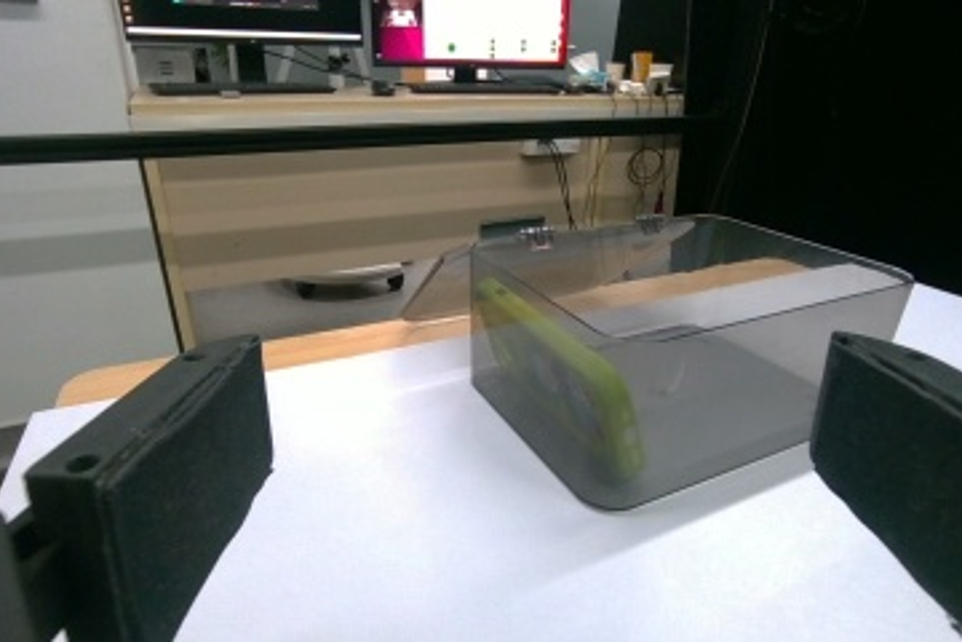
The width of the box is 10 inches.
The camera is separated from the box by 11 inches.
